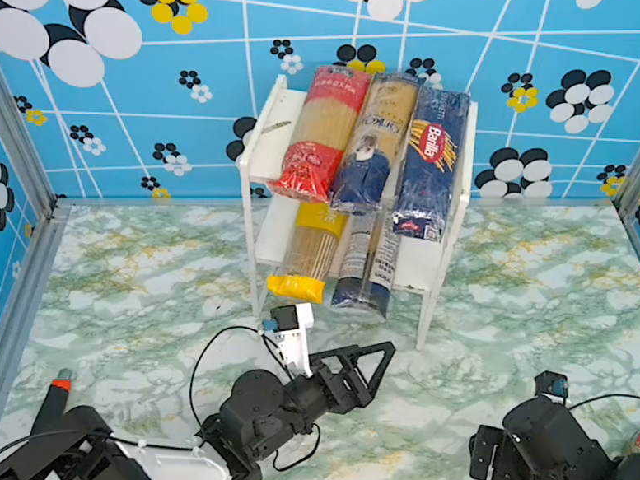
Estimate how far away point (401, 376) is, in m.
0.982
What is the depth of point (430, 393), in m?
0.963
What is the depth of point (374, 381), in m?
0.718
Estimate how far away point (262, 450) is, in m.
0.698
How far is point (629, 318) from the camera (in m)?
1.051
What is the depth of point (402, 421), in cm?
93.5
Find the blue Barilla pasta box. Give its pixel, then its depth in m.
(438, 136), 0.784 m
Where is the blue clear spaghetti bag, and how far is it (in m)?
(366, 179), 0.738 m
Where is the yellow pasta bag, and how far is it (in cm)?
(320, 226), 93.0 cm
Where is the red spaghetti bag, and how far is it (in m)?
(310, 168), 0.742 m
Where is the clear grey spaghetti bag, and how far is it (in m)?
(368, 263), 0.881 m
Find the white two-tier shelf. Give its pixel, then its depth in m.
(420, 267), 0.898 m
